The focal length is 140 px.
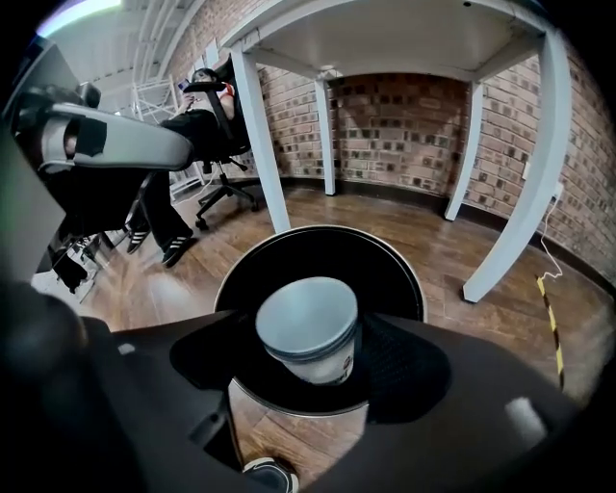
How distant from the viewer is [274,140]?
905 millimetres

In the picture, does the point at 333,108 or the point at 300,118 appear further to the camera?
the point at 300,118

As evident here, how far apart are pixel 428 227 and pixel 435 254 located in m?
0.170

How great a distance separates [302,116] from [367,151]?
1.444 ft

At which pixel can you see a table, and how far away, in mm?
(263, 145), 380 mm

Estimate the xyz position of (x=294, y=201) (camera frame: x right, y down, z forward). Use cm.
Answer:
(-8.3, -24.0, 87.4)

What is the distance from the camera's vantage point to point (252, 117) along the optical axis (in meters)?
0.322

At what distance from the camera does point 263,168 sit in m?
0.424

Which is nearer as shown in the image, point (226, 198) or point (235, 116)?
point (235, 116)

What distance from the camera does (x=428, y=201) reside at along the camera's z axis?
0.609 metres

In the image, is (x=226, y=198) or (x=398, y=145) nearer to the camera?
(x=398, y=145)

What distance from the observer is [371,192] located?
0.775 metres

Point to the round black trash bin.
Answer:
(399, 280)

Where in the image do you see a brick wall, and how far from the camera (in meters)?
(405, 125), 0.479 meters

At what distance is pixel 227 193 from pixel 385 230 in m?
1.007

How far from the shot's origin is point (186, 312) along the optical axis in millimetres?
358

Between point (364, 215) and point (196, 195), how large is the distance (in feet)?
6.041

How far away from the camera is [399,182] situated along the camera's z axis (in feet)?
2.149

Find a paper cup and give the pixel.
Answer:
(308, 337)

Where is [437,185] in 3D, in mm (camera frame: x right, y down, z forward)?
(642, -273, 545)

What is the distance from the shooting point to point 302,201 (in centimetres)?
85.6
